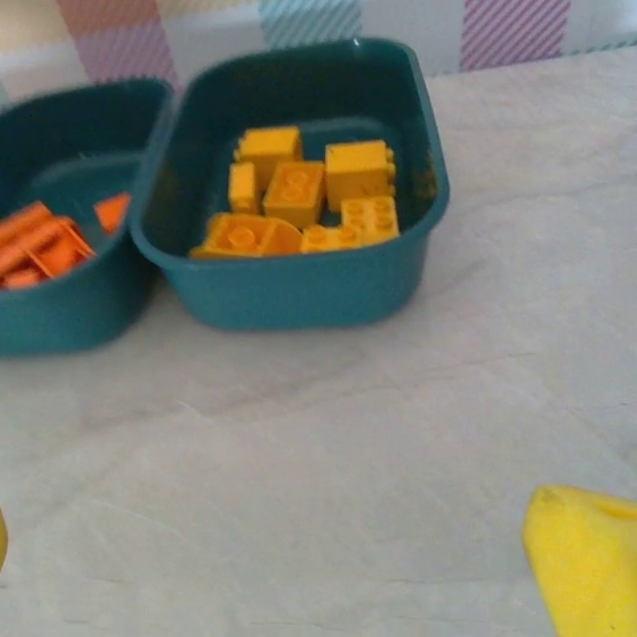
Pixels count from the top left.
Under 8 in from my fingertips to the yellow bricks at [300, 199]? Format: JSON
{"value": false}

